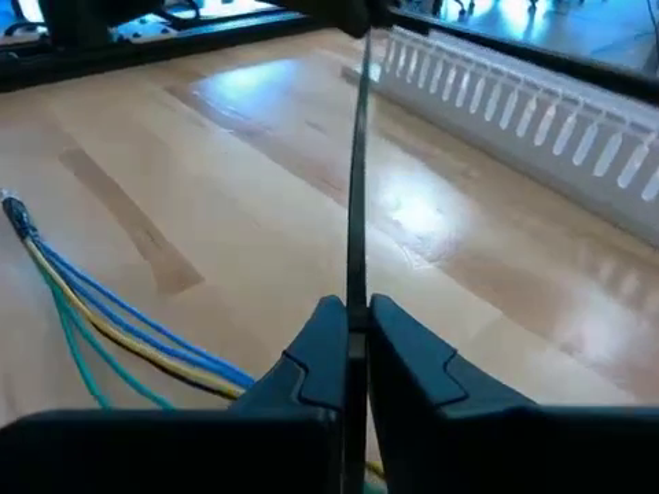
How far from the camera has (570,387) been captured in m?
0.171

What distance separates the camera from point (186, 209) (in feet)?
0.825

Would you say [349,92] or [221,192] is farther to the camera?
[349,92]

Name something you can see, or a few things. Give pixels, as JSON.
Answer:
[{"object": "strip", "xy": [354, 165]}]

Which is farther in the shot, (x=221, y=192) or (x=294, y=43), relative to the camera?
(x=294, y=43)

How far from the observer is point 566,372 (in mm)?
176

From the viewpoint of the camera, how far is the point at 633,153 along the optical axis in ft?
0.776

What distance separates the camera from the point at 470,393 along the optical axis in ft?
0.205

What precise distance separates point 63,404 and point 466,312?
164mm

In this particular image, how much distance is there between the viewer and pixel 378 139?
32.8 centimetres

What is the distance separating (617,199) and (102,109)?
36.6 cm

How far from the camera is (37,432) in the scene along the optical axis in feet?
0.109

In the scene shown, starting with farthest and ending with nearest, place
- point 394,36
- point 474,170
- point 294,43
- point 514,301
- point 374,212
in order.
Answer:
point 294,43
point 394,36
point 474,170
point 374,212
point 514,301

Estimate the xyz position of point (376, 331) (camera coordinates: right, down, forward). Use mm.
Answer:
(9, 16, 85)

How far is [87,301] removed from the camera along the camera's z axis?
0.639ft

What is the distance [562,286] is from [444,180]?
0.336 ft

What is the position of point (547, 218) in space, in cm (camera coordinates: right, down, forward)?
(12.6, -1.6, 25.8)

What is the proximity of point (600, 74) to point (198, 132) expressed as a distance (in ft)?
1.207
